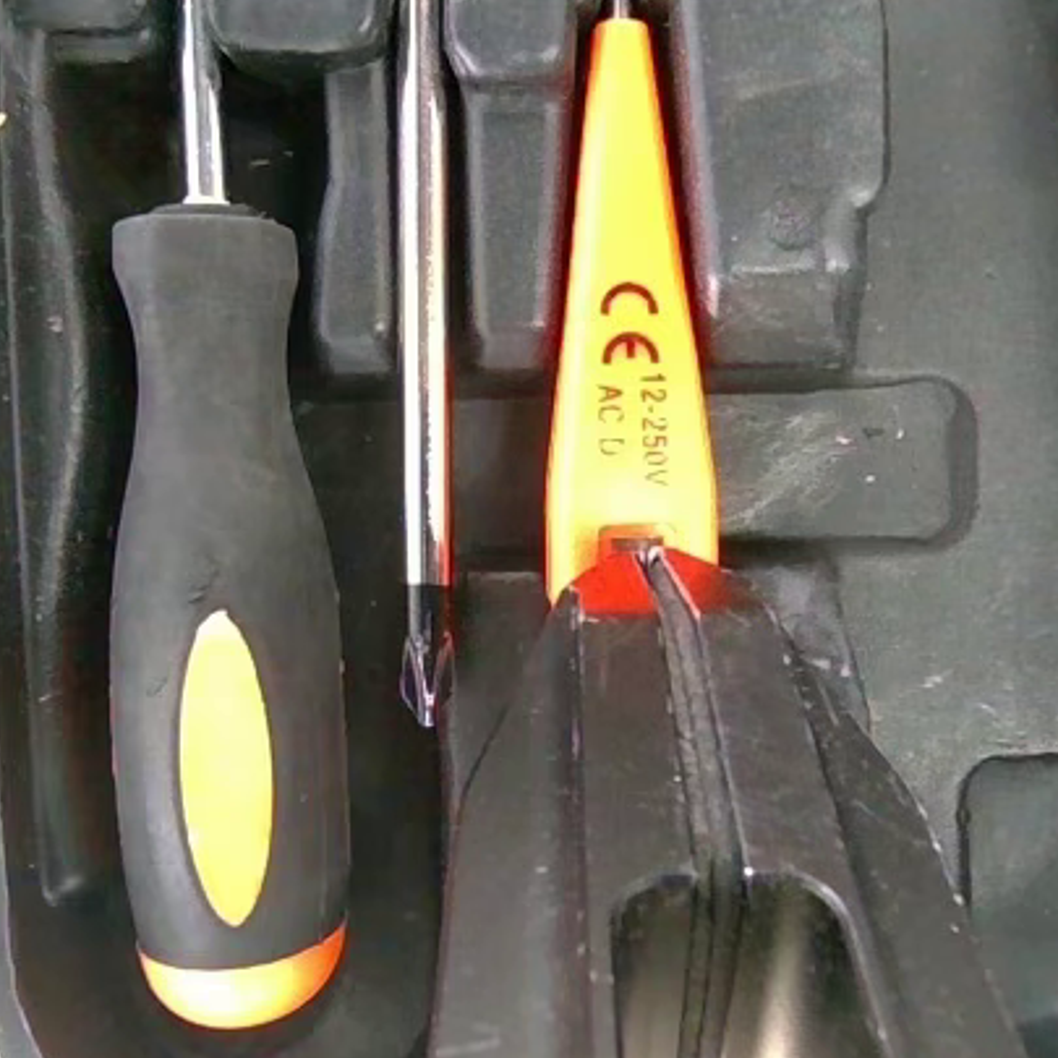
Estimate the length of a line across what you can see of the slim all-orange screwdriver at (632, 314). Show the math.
Actual span ≈ 5.0 cm
Edges: (632, 19), (632, 534)
Apparent span = 534 - 19 = 515 px
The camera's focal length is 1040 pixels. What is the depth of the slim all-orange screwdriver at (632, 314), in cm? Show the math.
Depth = focal length × actual span / apparent span = 1040 × 5.0 / 515 = 10.1 cm
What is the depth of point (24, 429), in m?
0.095
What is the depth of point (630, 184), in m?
0.099
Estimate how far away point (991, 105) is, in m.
0.114
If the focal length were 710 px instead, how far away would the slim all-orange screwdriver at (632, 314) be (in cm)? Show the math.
Depth = focal length × actual span / apparent span = 710 × 5.0 / 515 = 6.9 cm
